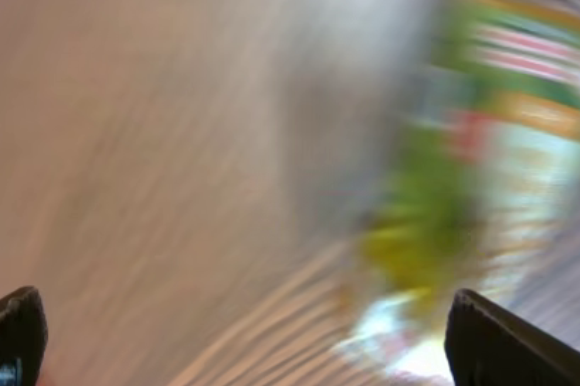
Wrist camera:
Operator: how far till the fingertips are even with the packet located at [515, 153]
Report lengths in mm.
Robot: Approx. 82mm.
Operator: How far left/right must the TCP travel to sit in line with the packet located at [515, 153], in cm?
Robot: Approximately 10.0cm to the right.
